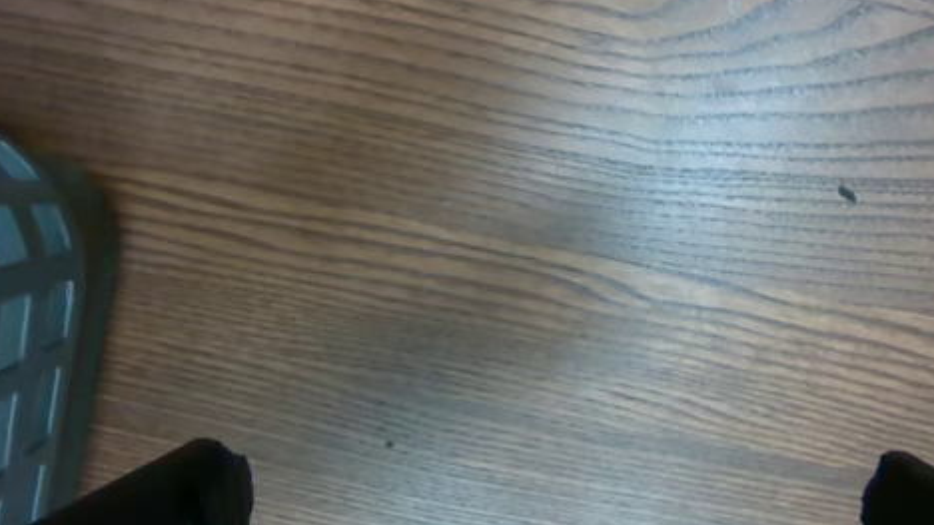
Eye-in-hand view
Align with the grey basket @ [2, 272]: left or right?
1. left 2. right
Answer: 1. left
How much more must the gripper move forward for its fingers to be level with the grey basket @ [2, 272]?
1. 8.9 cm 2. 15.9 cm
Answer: 1. 8.9 cm
